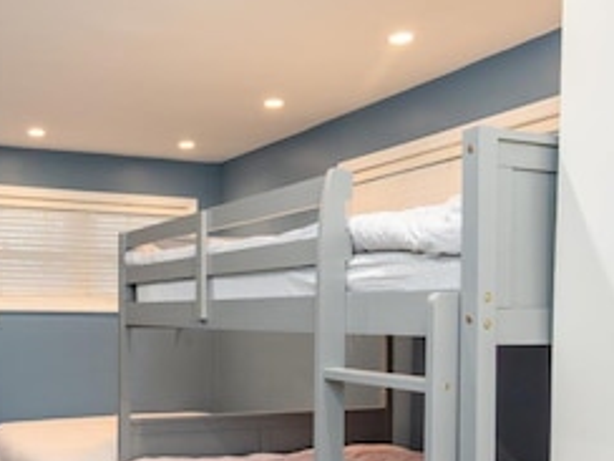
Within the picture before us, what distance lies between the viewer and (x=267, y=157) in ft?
16.7

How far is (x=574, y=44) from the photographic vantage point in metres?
1.61

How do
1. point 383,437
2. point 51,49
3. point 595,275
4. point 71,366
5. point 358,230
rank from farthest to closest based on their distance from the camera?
point 71,366 → point 383,437 → point 51,49 → point 358,230 → point 595,275

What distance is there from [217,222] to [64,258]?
2.73 metres

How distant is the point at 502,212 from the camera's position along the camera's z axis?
1.61 meters

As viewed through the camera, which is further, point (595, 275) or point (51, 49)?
point (51, 49)

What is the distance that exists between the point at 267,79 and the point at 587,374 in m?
2.49

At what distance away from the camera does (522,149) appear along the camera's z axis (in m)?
1.64

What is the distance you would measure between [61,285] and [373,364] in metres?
2.22

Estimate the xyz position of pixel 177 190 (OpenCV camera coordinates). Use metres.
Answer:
(-0.96, -0.29, 5.41)

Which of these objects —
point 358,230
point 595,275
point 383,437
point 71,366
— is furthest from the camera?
point 71,366

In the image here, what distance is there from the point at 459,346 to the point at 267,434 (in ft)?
6.71

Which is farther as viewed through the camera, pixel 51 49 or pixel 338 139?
pixel 338 139

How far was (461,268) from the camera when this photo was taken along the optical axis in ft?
5.27

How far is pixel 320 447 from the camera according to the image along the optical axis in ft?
6.20

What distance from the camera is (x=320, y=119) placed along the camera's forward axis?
4543 mm

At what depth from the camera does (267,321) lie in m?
2.22

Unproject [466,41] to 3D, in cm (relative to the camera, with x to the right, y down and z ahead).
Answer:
(59, -73, 336)

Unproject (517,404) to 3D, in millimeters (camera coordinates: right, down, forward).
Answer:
(845, 747, 3362)

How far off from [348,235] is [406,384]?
0.47 metres

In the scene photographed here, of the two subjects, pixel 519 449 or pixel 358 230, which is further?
pixel 519 449

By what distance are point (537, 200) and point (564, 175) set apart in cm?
7

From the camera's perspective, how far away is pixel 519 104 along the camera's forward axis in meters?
3.43
